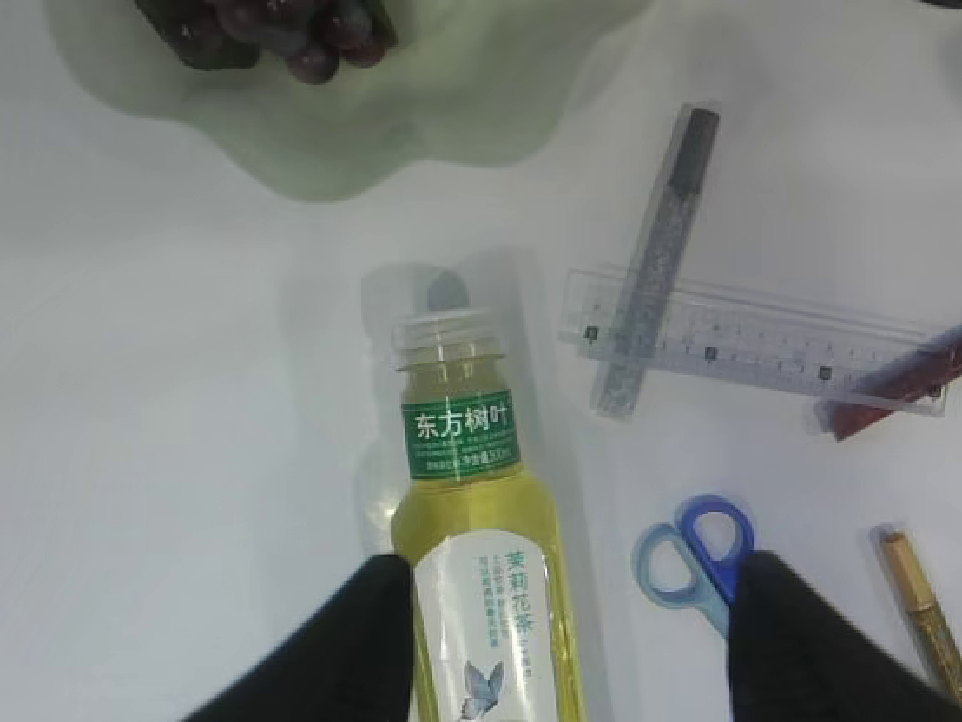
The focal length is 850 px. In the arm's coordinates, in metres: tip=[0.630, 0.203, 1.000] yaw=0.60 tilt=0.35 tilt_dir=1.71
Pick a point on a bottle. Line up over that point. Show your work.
Bottle: at (476, 521)
Spot straight below the gripper: (481, 453)
Offset right in the picture ≈ -0.002 m
Offset up in the picture ≈ -0.022 m
Picture right, in the arm's axes = (cos(yaw), sin(yaw)) = (cos(0.60), sin(0.60)) = (0.825, 0.565)
Picture up, in the arm's axes = (-sin(yaw), cos(yaw)) = (-0.565, 0.825)
Move = offset right · picture right + offset up · picture up = -0.002 · (0.825, 0.565) + (-0.022) · (-0.565, 0.825) = (0.011, -0.019) m
Target = tip + move = (0.630, 0.203) + (0.011, -0.019) = (0.641, 0.184) m
Length of the move = √(0.011² + (-0.019)²) = 0.022 m
Lined up already (within 0.02 m)? 0.022 ≥ 0.02, so no
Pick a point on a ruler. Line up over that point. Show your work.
Ruler: at (723, 334)
Spot straight below the gripper: (481, 453)
Offset right in the picture ≈ 0.106 m
Offset up in the picture ≈ 0.043 m
Picture right, in the arm's axes = (cos(yaw), sin(yaw)) = (cos(0.60), sin(0.60)) = (0.825, 0.565)
Picture up, in the arm's axes = (-sin(yaw), cos(yaw)) = (-0.565, 0.825)
Move = offset right · picture right + offset up · picture up = 0.106 · (0.825, 0.565) + 0.043 · (-0.565, 0.825) = (0.063, 0.095) m
Target = tip + move = (0.630, 0.203) + (0.063, 0.095) = (0.693, 0.298) m
Length of the move = √(0.063² + 0.095²) = 0.114 m
Lined up already (within 0.02 m)? 0.114 ≥ 0.02, so no
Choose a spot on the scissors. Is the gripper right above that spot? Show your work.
Scissors: at (712, 590)
Spot straight below the gripper: (481, 453)
Offset right in the picture ≈ 0.101 m
Offset up in the picture ≈ -0.065 m
Picture right, in the arm's axes = (cos(yaw), sin(yaw)) = (cos(0.60), sin(0.60)) = (0.825, 0.565)
Picture up, in the arm's axes = (-sin(yaw), cos(yaw)) = (-0.565, 0.825)
Move = offset right · picture right + offset up · picture up = 0.101 · (0.825, 0.565) + (-0.065) · (-0.565, 0.825) = (0.120, 0.003) m
Target = tip + move = (0.630, 0.203) + (0.120, 0.003) = (0.750, 0.206) m
Length of the move = √(0.120² + 0.003²) = 0.120 m
Lined up (within 0.02 m)? 0.120 ≥ 0.02, so no
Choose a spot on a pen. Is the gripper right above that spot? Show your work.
Pen: at (931, 629)
Spot straight below the gripper: (481, 453)
Offset right in the picture ≈ 0.196 m
Offset up in the picture ≈ -0.083 m
Picture right, in the arm's axes = (cos(yaw), sin(yaw)) = (cos(0.60), sin(0.60)) = (0.825, 0.565)
Picture up, in the arm's axes = (-sin(yaw), cos(yaw)) = (-0.565, 0.825)
Move = offset right · picture right + offset up · picture up = 0.196 · (0.825, 0.565) + (-0.083) · (-0.565, 0.825) = (0.209, 0.042) m
Target = tip + move = (0.630, 0.203) + (0.209, 0.042) = (0.839, 0.245) m
Length of the move = √(0.209² + 0.042²) = 0.213 m
Lined up (within 0.02 m)? 0.213 ≥ 0.02, so no
